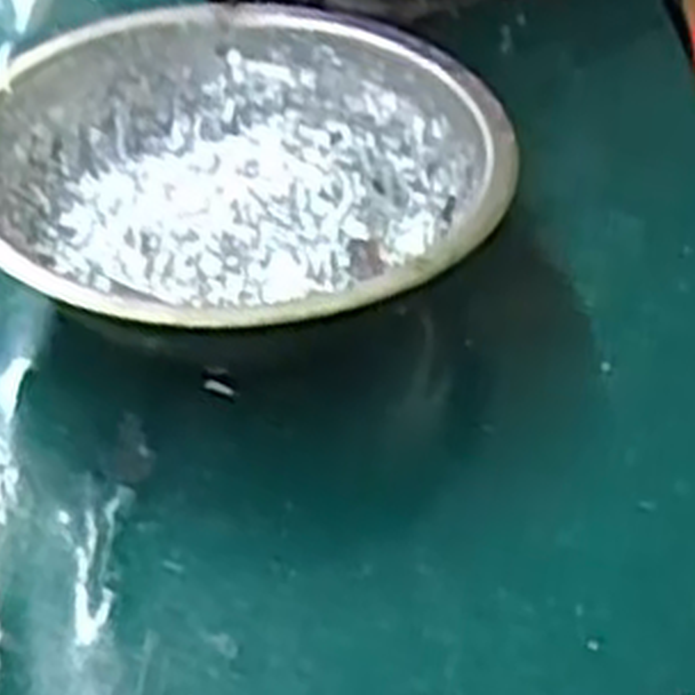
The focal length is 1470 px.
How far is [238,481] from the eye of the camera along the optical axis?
318mm

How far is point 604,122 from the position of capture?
424 millimetres

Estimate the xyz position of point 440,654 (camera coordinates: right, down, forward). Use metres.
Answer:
(0.018, 0.060, 0.281)

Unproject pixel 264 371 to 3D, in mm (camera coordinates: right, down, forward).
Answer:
(-19, 6, 342)

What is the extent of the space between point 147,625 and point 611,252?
162mm

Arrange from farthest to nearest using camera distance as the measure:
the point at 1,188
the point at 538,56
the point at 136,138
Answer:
the point at 538,56, the point at 136,138, the point at 1,188

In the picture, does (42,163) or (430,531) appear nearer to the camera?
(430,531)

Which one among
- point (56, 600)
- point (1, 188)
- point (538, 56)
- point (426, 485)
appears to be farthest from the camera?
point (538, 56)

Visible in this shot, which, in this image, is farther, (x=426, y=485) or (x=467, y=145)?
(x=467, y=145)

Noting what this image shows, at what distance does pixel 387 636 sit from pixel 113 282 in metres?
0.12

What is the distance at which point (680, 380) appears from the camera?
0.34 m

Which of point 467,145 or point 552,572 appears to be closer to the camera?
point 552,572

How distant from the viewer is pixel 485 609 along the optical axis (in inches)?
11.38

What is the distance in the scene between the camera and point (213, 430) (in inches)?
13.04

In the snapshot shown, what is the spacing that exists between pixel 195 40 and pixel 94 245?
7.3 centimetres

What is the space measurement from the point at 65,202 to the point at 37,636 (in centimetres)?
13.0

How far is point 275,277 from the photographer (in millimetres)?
348

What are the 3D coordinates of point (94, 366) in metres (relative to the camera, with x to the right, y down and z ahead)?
(-0.059, 0.005, 0.344)

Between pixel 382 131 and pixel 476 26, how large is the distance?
102mm

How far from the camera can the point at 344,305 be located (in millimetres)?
305

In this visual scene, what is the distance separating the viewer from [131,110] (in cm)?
39.8

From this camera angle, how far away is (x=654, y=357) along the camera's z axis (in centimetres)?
34.7

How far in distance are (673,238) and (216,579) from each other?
0.16 metres
